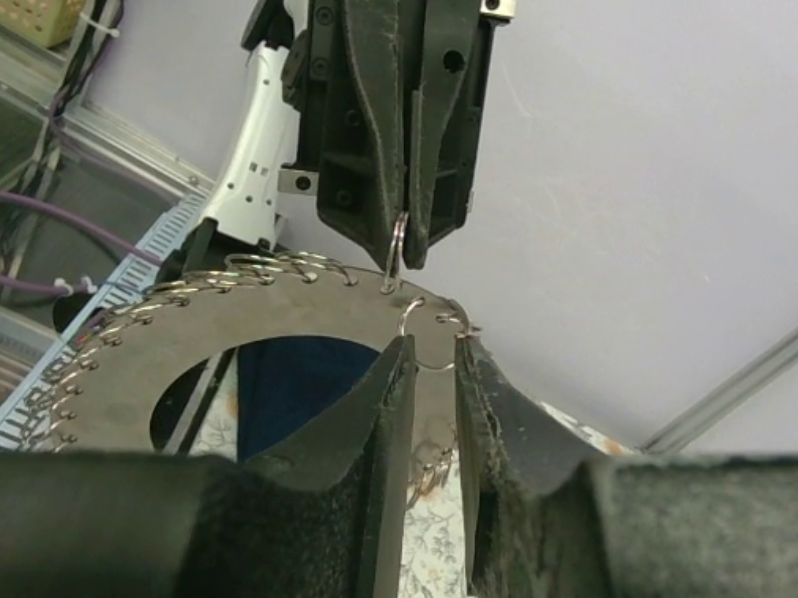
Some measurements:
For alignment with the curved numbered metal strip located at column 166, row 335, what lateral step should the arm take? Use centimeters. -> 7.0 left
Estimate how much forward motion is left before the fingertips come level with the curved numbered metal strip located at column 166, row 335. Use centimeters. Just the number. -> 0.8
